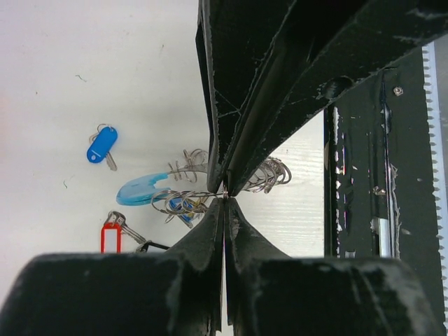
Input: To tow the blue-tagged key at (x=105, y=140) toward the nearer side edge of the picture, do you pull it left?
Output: Yes.
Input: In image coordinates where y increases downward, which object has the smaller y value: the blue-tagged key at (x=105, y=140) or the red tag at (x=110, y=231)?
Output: The blue-tagged key.
